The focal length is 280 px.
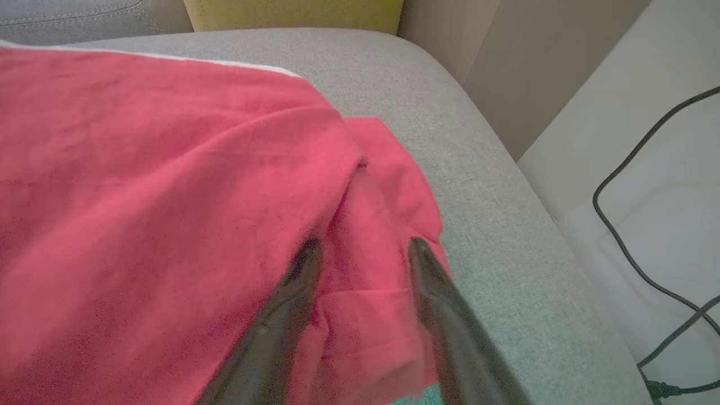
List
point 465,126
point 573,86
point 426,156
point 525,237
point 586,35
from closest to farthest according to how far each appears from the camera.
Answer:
point 525,237 < point 426,156 < point 465,126 < point 586,35 < point 573,86

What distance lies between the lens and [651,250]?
1.120 ft

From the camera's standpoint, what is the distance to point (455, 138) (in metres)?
0.244

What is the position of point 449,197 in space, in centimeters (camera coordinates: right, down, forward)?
(6.7, -2.0, 20.6)

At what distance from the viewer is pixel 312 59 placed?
0.926ft

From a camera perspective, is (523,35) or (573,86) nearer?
(523,35)

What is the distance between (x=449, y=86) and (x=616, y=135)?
0.283 meters

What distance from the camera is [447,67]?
1.229ft

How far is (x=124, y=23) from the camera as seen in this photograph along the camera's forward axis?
1.165 feet

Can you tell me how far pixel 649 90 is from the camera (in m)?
0.333

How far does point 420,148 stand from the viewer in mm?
230

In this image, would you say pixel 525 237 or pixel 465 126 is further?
pixel 465 126

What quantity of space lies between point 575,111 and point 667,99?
0.391ft

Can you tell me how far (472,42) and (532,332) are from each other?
0.327 m

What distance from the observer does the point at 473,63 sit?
1.092ft

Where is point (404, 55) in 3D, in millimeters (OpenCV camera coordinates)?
(51, -194, 315)

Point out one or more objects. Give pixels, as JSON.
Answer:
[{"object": "garment", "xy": [168, 197]}, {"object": "black cable", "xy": [596, 198]}]

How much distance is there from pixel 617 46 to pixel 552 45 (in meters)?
0.116
